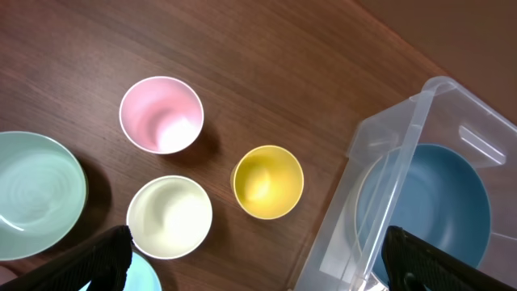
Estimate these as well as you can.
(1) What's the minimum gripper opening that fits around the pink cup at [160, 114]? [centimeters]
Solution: 7.7 centimeters
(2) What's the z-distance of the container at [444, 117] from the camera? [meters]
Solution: 0.328 meters
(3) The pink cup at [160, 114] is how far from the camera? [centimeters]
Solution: 32.8 centimeters
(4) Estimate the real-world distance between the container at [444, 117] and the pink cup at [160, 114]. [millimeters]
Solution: 358 millimeters
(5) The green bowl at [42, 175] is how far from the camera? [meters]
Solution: 0.291 meters
